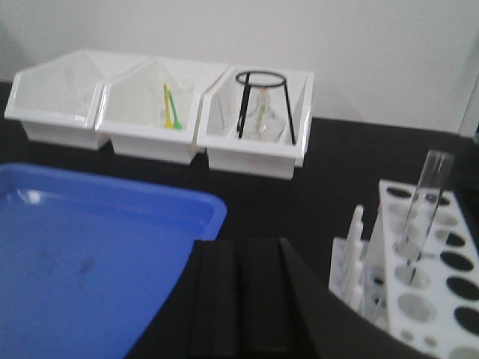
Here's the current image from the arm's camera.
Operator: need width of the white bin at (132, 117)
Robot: About 15.5 cm.
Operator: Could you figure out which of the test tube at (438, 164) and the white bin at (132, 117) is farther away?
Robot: The white bin.
